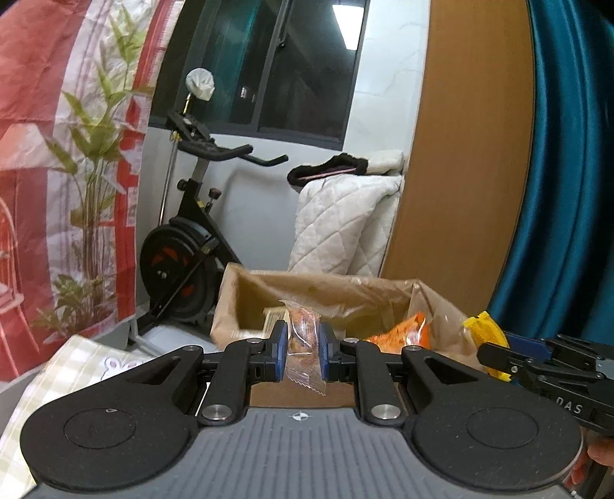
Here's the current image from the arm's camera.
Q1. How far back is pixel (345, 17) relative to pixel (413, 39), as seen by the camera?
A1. Roughly 6.9 inches.

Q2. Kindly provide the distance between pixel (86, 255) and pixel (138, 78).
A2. I get 24.3 inches.

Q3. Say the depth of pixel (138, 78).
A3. 27.7 inches or so.

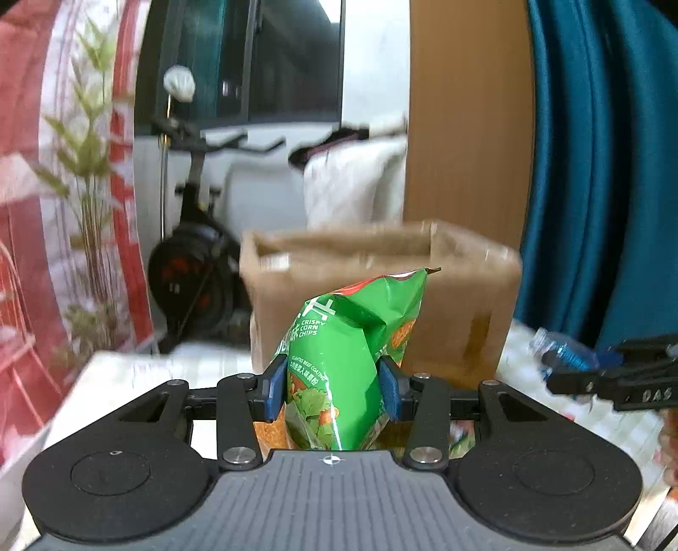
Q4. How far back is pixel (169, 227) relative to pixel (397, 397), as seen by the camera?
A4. Roughly 52.8 inches.

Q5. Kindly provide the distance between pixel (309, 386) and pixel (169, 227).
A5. I get 63.2 inches.

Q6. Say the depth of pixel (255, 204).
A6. 55.3 inches or so.

